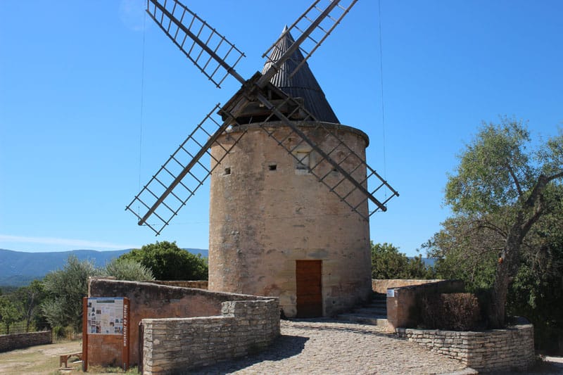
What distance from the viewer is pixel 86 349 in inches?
380

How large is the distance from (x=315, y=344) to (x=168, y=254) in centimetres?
1864

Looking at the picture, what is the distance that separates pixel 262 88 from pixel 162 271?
15676mm

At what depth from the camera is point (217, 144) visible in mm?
13641

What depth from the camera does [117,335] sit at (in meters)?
9.65

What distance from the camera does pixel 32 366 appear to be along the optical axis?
11688 mm

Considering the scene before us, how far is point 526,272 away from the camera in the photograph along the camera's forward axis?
16.6 meters

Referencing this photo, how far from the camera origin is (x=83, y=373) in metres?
9.43

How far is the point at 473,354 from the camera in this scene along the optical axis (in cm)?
920

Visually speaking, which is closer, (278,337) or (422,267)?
(278,337)

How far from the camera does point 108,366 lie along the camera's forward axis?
971 cm

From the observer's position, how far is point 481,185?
35.5 ft

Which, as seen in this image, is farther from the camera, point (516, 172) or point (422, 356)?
point (516, 172)

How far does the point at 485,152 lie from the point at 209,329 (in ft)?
22.5

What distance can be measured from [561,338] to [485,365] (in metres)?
11.3

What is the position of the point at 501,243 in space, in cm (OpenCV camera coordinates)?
(557, 141, 1272)

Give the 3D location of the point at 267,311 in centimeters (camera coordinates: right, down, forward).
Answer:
(-27, 232, 940)

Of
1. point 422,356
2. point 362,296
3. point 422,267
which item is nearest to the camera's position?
point 422,356

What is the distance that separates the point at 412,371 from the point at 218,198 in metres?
7.07

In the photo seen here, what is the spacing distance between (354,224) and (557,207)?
472 cm

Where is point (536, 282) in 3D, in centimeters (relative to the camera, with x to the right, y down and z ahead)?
(824, 307, 1620)

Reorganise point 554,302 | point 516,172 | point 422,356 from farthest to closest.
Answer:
1. point 554,302
2. point 516,172
3. point 422,356

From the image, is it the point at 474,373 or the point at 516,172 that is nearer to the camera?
the point at 474,373
